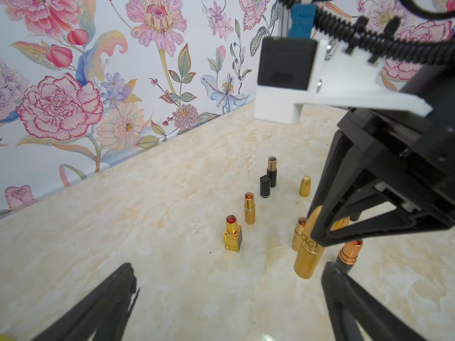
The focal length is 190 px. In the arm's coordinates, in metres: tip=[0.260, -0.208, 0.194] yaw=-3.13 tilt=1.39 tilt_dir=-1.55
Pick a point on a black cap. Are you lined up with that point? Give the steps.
Black cap: pixel (264, 179)
Spot straight below the gripper: below the picture
Gap right in the picture ≈ 0.057 m
Gap up in the picture ≈ 0.235 m
Picture right, in the arm's axes = (cos(yaw), sin(yaw)) = (cos(-3.13), sin(-3.13)) = (-1.000, -0.012)
Picture up, in the arm's axes = (-sin(yaw), cos(yaw)) = (0.012, -1.000)
Move = gap right × picture right + gap up × picture up = 0.057 × (-1.000, -0.012) + 0.235 × (0.012, -1.000) = (-0.054, -0.236) m
Target = tip + move = (0.260, -0.208) + (-0.054, -0.236) = (0.206, -0.444) m
Length of the move = √((-0.054)² + (-0.236)²) = 0.242 m
Lined up (within 0.02 m)? 0.242 ≥ 0.02, so no
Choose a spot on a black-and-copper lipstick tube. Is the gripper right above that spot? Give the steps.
Black-and-copper lipstick tube: pixel (272, 160)
Spot straight below the gripper: below the picture
Gap right in the picture ≈ 0.077 m
Gap up in the picture ≈ 0.269 m
Picture right, in the arm's axes = (cos(yaw), sin(yaw)) = (cos(-3.13), sin(-3.13)) = (-1.000, -0.012)
Picture up, in the arm's axes = (-sin(yaw), cos(yaw)) = (0.012, -1.000)
Move = gap right × picture right + gap up × picture up = 0.077 × (-1.000, -0.012) + 0.269 × (0.012, -1.000) = (-0.074, -0.270) m
Target = tip + move = (0.260, -0.208) + (-0.074, -0.270) = (0.186, -0.478) m
Length of the move = √((-0.074)² + (-0.270)²) = 0.280 m
Lined up (within 0.02 m)? 0.280 ≥ 0.02, so no
